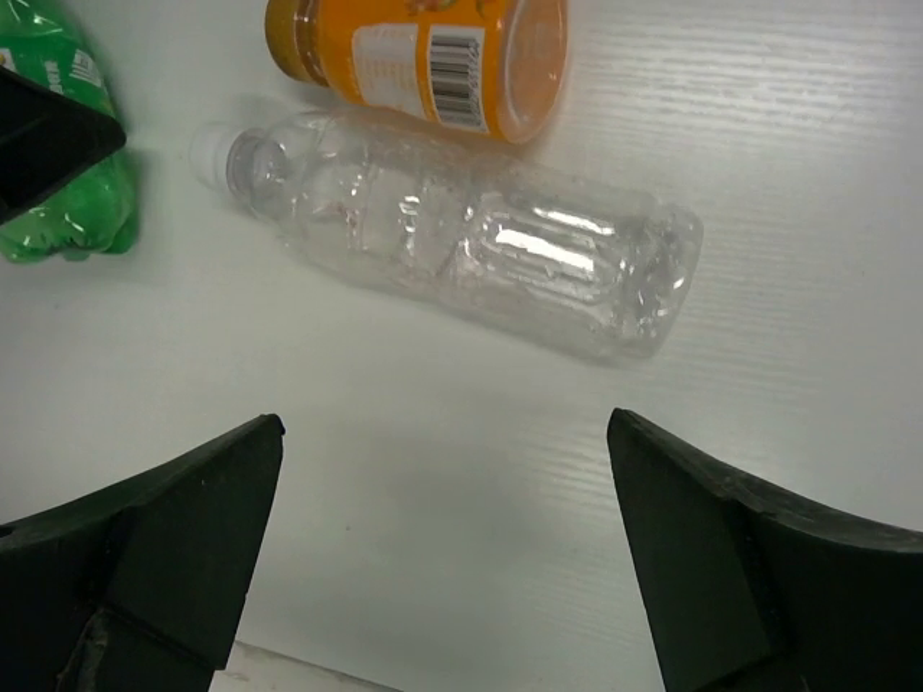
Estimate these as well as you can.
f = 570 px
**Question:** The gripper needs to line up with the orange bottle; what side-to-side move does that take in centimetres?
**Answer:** left 1.0

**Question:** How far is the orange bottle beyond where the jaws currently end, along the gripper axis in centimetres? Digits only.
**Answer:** 12.3

